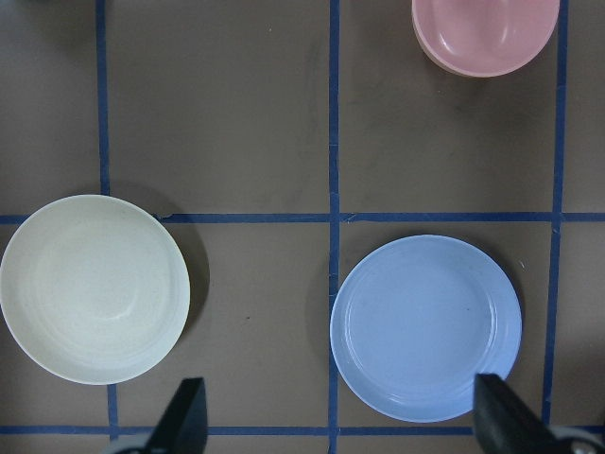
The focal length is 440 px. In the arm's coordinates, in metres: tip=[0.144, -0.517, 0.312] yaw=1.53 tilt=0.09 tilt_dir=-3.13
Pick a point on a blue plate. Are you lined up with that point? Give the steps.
Blue plate: pixel (427, 314)
Where the gripper would land: (318, 274)
Error right in the picture ≈ 0.118 m
Error up in the picture ≈ -0.046 m
Picture right, in the arm's axes = (cos(yaw), sin(yaw)) = (cos(1.53), sin(1.53)) = (0.041, 0.999)
Picture up, in the arm's axes = (-sin(yaw), cos(yaw)) = (-0.999, 0.041)
Move = error right × picture right + error up × picture up = 0.118 × (0.041, 0.999) + (-0.046) × (-0.999, 0.041) = (0.051, 0.116) m
New position = tip + move = (0.144, -0.517) + (0.051, 0.116) = (0.195, -0.401) m
Length of the move = √(0.051² + 0.116²) = 0.127 m
Lined up (within 0.02 m)? 0.127 ≥ 0.02, so no
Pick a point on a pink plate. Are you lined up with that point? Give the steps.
Pink plate: pixel (477, 38)
Where the gripper would land: (318, 274)
Error right in the picture ≈ 0.169 m
Error up in the picture ≈ 0.244 m
Picture right, in the arm's axes = (cos(yaw), sin(yaw)) = (cos(1.53), sin(1.53)) = (0.041, 0.999)
Picture up, in the arm's axes = (-sin(yaw), cos(yaw)) = (-0.999, 0.041)
Move = error right × picture right + error up × picture up = 0.169 × (0.041, 0.999) + 0.244 × (-0.999, 0.041) = (-0.237, 0.179) m
New position = tip + move = (0.144, -0.517) + (-0.237, 0.179) = (-0.093, -0.338) m
Length of the move = √((-0.237)² + 0.179²) = 0.297 m
Lined up (within 0.02 m)? 0.297 ≥ 0.02, so no
